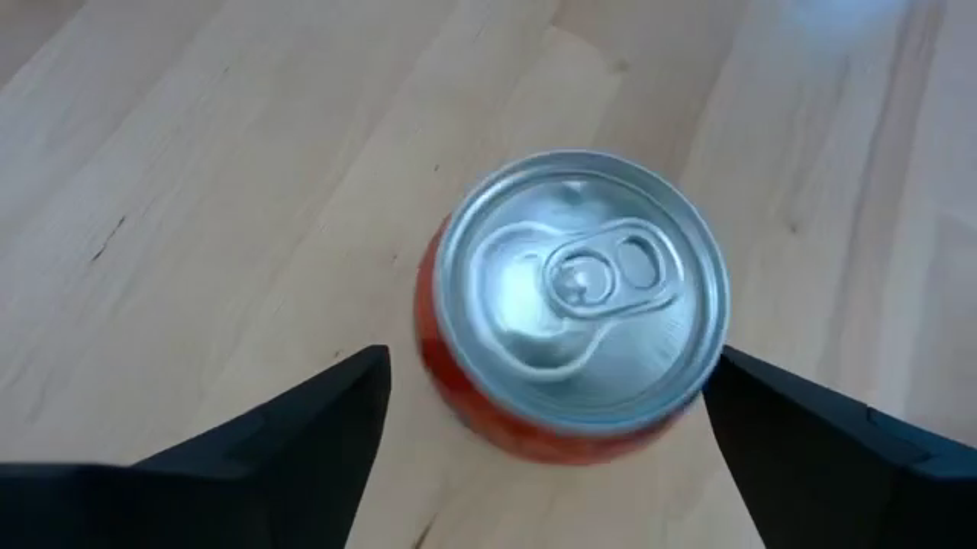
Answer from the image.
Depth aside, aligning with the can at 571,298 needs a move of 0.005 m right and 0.020 m up.
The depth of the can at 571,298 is 0.095 m.
